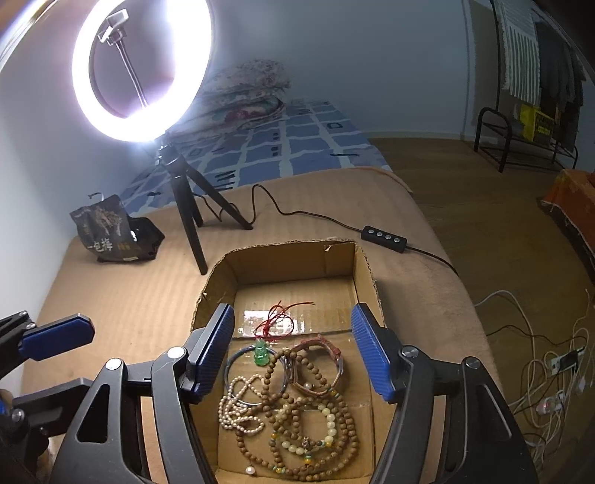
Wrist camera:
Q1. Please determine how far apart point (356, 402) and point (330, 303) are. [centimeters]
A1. My estimate is 11.9 centimeters.

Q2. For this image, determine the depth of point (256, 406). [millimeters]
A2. I'd say 188 millimeters.

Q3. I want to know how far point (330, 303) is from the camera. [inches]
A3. Approximately 10.2 inches.

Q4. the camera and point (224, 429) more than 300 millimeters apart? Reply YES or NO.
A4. NO

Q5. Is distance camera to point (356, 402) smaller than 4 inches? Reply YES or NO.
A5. NO

